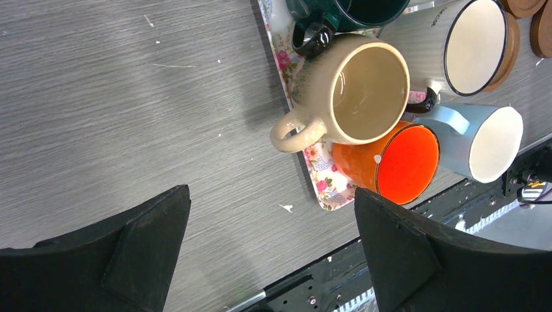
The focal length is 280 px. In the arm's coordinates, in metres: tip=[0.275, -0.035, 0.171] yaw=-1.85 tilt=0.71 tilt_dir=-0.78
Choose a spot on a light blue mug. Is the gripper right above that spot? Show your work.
Light blue mug: pixel (478, 130)
Spot straight below the gripper: (215, 138)
Gap right in the picture: about 0.236 m
Gap up in the picture: about 0.011 m
Picture right, in the arm's axes = (cos(yaw), sin(yaw)) = (cos(-1.85), sin(-1.85)) = (-0.276, -0.961)
Picture up, in the arm's axes = (-sin(yaw), cos(yaw)) = (0.961, -0.276)
Move = gap right * picture right + gap up * picture up = 0.236 * (-0.276, -0.961) + 0.011 * (0.961, -0.276) = (-0.055, -0.230) m
Target = tip + move = (0.275, -0.035) + (-0.055, -0.230) = (0.220, -0.265) m
Length of the move = sqrt((-0.055)^2 + (-0.230)^2) = 0.236 m
Lined up (within 0.02 m)? 0.236 >= 0.02, so no
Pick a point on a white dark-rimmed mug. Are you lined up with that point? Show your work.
White dark-rimmed mug: pixel (447, 38)
Spot straight below the gripper: (215, 138)
Gap right in the picture: about 0.187 m
Gap up in the picture: about 0.093 m
Picture right, in the arm's axes = (cos(yaw), sin(yaw)) = (cos(-1.85), sin(-1.85)) = (-0.276, -0.961)
Picture up, in the arm's axes = (-sin(yaw), cos(yaw)) = (0.961, -0.276)
Move = gap right * picture right + gap up * picture up = 0.187 * (-0.276, -0.961) + 0.093 * (0.961, -0.276) = (0.038, -0.205) m
Target = tip + move = (0.275, -0.035) + (0.038, -0.205) = (0.313, -0.240) m
Length of the move = sqrt(0.038^2 + (-0.205)^2) = 0.208 m
Lined up (within 0.02 m)? 0.208 >= 0.02, so no
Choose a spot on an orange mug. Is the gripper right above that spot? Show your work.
Orange mug: pixel (390, 165)
Spot straight below the gripper: (215, 138)
Gap right in the picture: about 0.154 m
Gap up in the picture: about -0.023 m
Picture right, in the arm's axes = (cos(yaw), sin(yaw)) = (cos(-1.85), sin(-1.85)) = (-0.276, -0.961)
Picture up, in the arm's axes = (-sin(yaw), cos(yaw)) = (0.961, -0.276)
Move = gap right * picture right + gap up * picture up = 0.154 * (-0.276, -0.961) + (-0.023) * (0.961, -0.276) = (-0.065, -0.142) m
Target = tip + move = (0.275, -0.035) + (-0.065, -0.142) = (0.210, -0.177) m
Length of the move = sqrt((-0.065)^2 + (-0.142)^2) = 0.156 m
Lined up (within 0.02 m)? 0.156 >= 0.02, so no
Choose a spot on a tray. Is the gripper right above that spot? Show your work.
Tray: pixel (334, 186)
Spot straight below the gripper: (215, 138)
Gap right in the picture: about 0.151 m
Gap up in the picture: about -0.075 m
Picture right, in the arm's axes = (cos(yaw), sin(yaw)) = (cos(-1.85), sin(-1.85)) = (-0.276, -0.961)
Picture up, in the arm's axes = (-sin(yaw), cos(yaw)) = (0.961, -0.276)
Move = gap right * picture right + gap up * picture up = 0.151 * (-0.276, -0.961) + (-0.075) * (0.961, -0.276) = (-0.114, -0.124) m
Target = tip + move = (0.275, -0.035) + (-0.114, -0.124) = (0.161, -0.159) m
Length of the move = sqrt((-0.114)^2 + (-0.124)^2) = 0.168 m
Lined up (within 0.02 m)? 0.168 >= 0.02, so no
